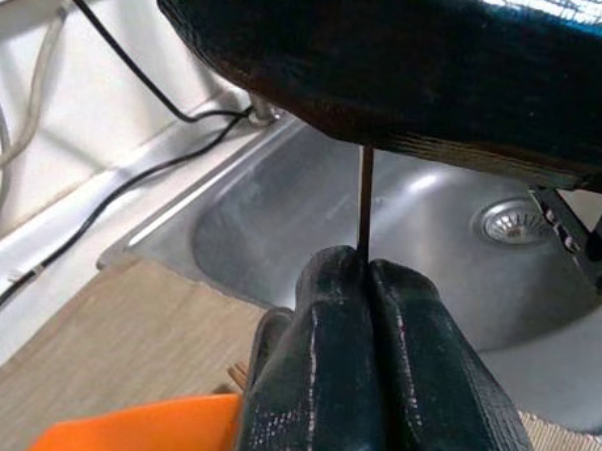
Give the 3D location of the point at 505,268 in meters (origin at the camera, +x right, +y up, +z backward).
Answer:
(0.229, -0.048, -0.587)

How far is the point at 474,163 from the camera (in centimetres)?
7.1

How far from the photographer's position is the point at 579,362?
249 mm

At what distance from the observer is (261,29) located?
0.064 meters

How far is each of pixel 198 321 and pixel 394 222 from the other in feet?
1.252

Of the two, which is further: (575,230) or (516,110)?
(575,230)

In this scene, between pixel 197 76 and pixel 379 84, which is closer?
pixel 379 84

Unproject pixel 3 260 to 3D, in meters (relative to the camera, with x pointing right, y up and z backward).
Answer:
(-0.261, -0.031, -0.473)

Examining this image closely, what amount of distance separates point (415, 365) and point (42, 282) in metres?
0.467

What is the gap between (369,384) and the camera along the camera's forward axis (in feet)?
0.203

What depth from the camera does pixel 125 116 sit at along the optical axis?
547 mm

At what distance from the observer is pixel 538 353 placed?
0.260 meters

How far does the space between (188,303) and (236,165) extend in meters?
0.204

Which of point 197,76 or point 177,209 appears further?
point 197,76

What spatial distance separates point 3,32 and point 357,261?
460 millimetres

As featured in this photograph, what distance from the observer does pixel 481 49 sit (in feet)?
0.196

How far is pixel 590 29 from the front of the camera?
59 millimetres

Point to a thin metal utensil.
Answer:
(365, 201)
